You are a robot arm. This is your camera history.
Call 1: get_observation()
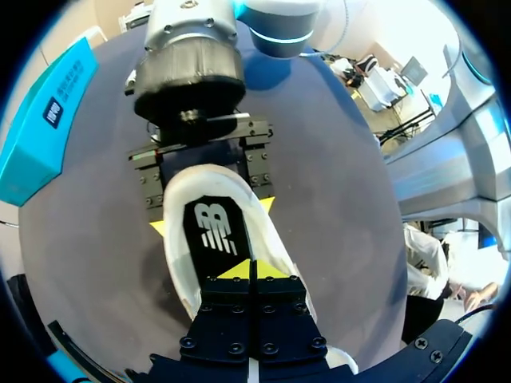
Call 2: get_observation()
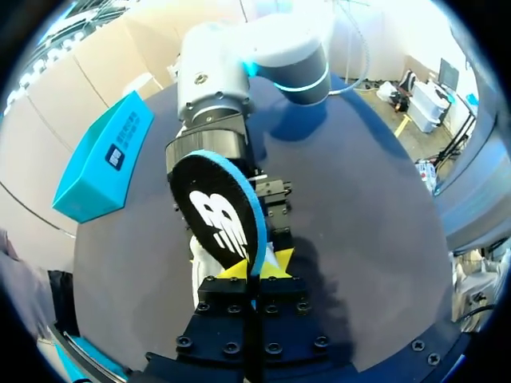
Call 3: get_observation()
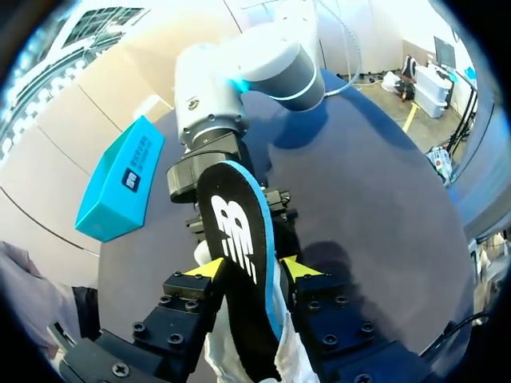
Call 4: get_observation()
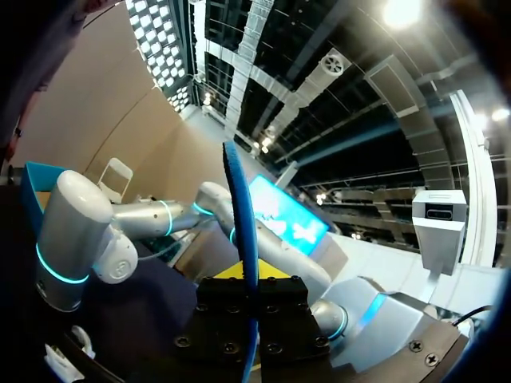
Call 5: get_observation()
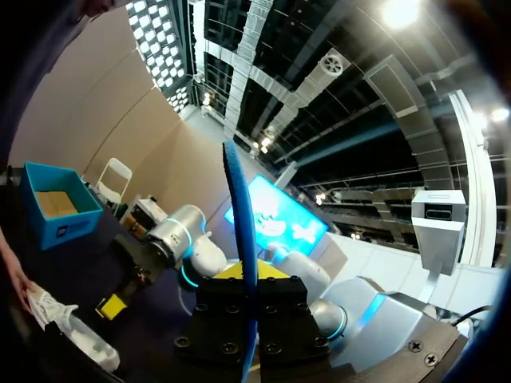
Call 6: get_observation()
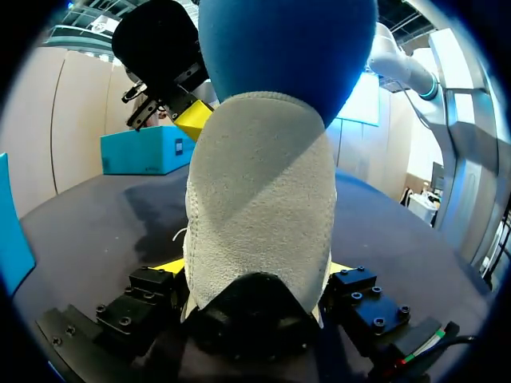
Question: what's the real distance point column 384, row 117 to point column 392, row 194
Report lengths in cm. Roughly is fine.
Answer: 123

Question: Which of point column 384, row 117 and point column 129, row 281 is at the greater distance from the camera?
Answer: point column 384, row 117

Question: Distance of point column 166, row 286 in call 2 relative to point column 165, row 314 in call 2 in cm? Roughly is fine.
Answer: 5

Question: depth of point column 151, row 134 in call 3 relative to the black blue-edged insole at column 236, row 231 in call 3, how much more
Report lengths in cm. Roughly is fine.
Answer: 38

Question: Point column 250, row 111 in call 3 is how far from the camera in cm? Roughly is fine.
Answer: 42

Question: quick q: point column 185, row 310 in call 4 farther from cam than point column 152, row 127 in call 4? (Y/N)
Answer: N

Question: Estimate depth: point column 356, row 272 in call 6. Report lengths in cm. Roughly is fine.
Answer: 8

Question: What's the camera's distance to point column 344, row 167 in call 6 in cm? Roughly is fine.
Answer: 207

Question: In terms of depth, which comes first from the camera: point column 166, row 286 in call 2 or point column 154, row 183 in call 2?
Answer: point column 166, row 286 in call 2

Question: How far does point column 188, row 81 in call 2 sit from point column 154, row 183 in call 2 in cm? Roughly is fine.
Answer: 24

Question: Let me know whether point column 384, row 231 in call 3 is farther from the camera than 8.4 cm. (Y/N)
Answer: Y

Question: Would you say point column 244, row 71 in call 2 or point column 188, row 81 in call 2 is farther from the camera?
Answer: point column 244, row 71 in call 2

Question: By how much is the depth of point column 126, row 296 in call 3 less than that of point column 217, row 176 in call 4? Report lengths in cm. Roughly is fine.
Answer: 203

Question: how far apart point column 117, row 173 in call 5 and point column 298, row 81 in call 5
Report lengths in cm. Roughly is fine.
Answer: 423

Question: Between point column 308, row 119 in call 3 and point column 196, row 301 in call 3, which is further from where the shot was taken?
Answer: point column 308, row 119 in call 3

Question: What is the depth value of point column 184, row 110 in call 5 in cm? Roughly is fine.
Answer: 668

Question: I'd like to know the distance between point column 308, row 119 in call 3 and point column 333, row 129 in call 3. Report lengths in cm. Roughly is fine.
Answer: 6

